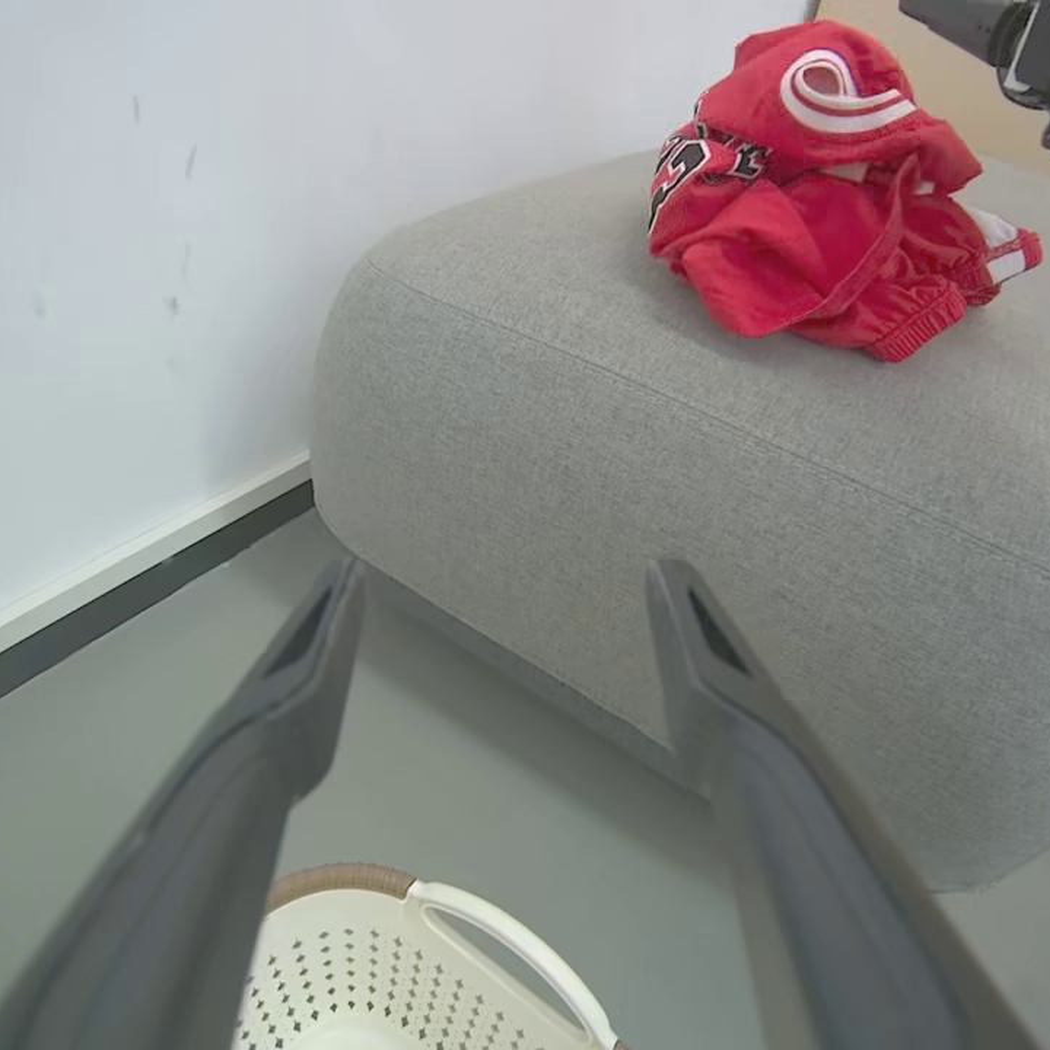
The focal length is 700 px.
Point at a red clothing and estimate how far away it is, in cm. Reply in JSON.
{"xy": [820, 191], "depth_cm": 37.3}
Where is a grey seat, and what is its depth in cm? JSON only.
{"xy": [732, 465], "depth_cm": 36.7}
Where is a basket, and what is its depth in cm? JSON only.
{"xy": [444, 934], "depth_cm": 34.3}
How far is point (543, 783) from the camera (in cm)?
55.2
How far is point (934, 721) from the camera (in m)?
0.350
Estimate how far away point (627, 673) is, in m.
0.444
